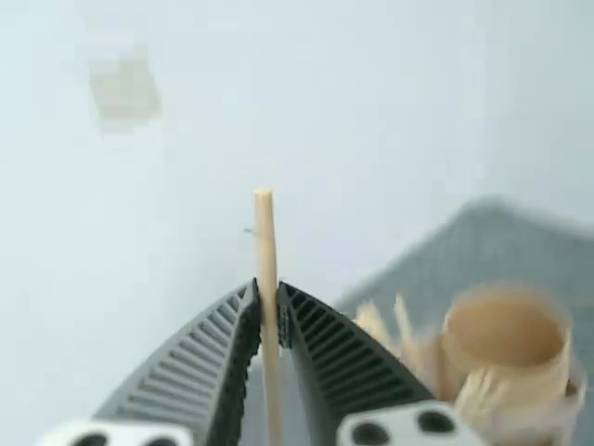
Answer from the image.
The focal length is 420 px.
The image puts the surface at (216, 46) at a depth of 40.4 centimetres.
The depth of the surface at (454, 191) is 72.1 centimetres.
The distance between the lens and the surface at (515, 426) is 26.3 centimetres.
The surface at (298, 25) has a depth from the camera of 44.9 centimetres.
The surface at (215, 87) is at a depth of 41.6 centimetres.
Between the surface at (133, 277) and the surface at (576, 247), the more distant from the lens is the surface at (576, 247).
